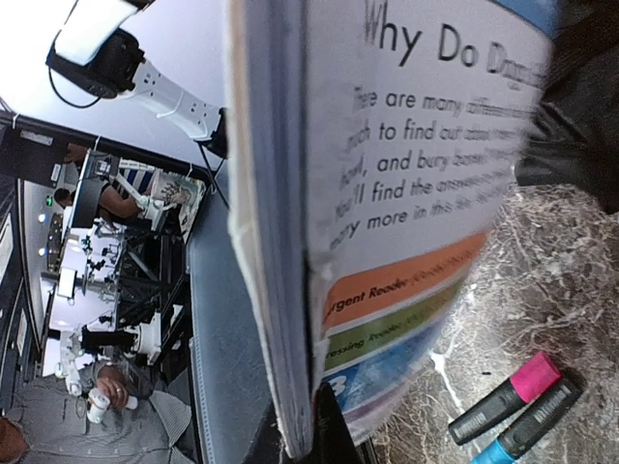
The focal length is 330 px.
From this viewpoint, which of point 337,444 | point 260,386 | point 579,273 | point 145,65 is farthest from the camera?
point 260,386

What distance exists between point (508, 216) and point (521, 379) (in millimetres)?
136

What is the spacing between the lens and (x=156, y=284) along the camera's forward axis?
3.46m

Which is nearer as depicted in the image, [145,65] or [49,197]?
[145,65]

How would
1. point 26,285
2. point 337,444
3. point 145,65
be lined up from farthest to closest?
point 26,285
point 145,65
point 337,444

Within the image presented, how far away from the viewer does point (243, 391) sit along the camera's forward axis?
1.785 feet

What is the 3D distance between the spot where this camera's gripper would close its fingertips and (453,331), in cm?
22.5

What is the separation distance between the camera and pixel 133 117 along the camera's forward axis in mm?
754

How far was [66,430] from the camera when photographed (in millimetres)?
618

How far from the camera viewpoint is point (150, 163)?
33.67 inches

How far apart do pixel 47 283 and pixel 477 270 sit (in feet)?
13.52

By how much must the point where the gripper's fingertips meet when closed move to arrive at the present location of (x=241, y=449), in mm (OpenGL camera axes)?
(-108, -342, -415)

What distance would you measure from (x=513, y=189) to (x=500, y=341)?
0.426 feet

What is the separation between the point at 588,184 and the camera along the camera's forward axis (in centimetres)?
18.8

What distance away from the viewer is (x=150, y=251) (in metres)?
3.65

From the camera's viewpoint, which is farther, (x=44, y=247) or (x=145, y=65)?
(x=44, y=247)

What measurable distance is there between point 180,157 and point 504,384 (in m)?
0.92

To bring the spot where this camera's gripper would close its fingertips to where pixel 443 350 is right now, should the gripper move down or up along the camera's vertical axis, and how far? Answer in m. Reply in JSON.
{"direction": "down", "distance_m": 0.056}

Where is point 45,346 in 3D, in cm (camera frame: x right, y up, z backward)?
(-257.9, -115.6, -253.4)

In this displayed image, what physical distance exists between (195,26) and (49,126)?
473mm

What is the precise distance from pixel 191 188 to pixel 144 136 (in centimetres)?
22.9

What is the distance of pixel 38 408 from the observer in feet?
1.98

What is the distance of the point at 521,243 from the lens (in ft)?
0.76

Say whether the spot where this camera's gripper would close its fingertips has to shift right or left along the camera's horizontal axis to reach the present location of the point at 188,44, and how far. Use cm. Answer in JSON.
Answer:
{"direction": "left", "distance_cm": 26.7}

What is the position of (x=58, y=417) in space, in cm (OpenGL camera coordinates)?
(-64.7, -49.4, -62.6)

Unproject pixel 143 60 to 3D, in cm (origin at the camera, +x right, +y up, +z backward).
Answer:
(-23.1, 25.3, -40.5)

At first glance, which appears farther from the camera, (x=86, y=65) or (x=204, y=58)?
(x=204, y=58)
